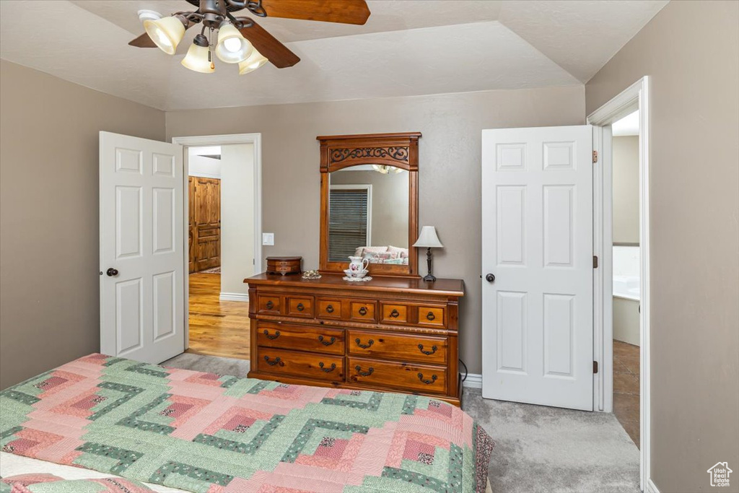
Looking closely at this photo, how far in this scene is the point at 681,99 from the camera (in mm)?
1656

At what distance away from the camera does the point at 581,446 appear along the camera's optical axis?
235 cm

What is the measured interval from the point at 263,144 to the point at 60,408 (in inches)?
104

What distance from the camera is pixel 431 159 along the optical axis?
3.22 metres

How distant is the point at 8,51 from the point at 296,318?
2.56 m

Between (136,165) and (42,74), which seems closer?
(42,74)

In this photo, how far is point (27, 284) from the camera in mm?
2693

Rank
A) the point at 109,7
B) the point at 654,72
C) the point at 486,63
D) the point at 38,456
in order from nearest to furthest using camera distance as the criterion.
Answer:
the point at 38,456 → the point at 654,72 → the point at 109,7 → the point at 486,63

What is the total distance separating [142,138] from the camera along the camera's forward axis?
3.37 m

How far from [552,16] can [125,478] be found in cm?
281

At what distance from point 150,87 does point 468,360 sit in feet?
11.6

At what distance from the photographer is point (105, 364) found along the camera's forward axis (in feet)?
6.17

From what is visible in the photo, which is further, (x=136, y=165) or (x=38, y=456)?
(x=136, y=165)

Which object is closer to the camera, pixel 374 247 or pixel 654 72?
pixel 654 72

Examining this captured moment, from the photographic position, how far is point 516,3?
217 centimetres

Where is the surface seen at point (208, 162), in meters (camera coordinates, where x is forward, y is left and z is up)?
(8.42, 3.48, 1.82)

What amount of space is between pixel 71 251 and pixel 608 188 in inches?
158

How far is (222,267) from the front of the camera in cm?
618

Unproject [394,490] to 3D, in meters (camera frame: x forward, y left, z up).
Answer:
(1.05, -0.07, -0.66)

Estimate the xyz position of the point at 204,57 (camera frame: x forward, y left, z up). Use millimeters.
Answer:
(1684, 711, 815)

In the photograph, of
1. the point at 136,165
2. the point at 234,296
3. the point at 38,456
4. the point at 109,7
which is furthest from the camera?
the point at 234,296

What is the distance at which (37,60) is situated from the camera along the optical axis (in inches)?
104

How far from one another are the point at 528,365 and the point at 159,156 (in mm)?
3554
